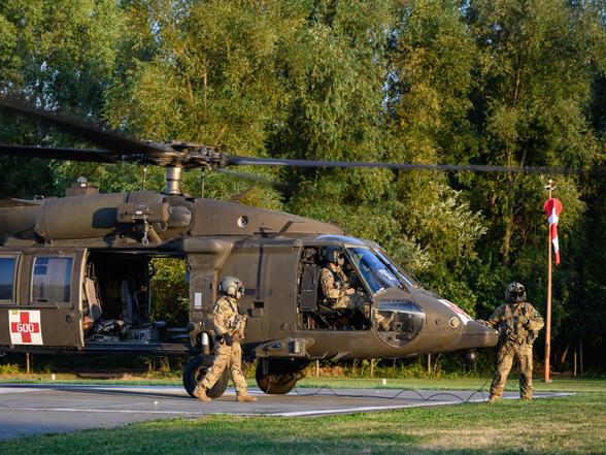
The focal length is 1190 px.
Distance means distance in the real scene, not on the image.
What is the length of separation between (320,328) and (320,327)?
63mm

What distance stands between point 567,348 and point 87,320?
32.0 metres

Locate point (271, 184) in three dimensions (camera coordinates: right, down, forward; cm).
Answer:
(-53, -73, 2006)

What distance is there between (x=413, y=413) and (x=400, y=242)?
86.6 ft

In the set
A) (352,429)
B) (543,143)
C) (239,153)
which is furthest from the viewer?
(543,143)

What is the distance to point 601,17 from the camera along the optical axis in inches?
1827

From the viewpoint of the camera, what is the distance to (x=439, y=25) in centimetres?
4563

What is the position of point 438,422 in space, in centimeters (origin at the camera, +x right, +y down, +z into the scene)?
(156, 225, 1371)

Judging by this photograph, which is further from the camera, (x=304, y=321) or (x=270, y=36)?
(x=270, y=36)

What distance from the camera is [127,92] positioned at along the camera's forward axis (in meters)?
38.3

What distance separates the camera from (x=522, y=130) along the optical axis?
4570 centimetres

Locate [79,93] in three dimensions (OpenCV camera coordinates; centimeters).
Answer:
(-845, -507, 4499)

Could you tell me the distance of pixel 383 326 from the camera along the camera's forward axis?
17.5 metres

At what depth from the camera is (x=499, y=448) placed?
1103 centimetres

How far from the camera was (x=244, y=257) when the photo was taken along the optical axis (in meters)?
18.2

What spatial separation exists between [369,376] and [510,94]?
13285mm

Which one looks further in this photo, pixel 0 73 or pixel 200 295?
pixel 0 73

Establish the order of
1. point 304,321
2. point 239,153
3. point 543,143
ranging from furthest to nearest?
point 543,143 → point 239,153 → point 304,321

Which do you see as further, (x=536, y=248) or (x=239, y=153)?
(x=536, y=248)

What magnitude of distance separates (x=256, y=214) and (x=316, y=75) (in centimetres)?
2191

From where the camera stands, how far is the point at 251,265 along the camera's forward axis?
1806cm

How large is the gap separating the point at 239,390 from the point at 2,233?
492 centimetres

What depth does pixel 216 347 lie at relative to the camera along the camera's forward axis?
17326mm
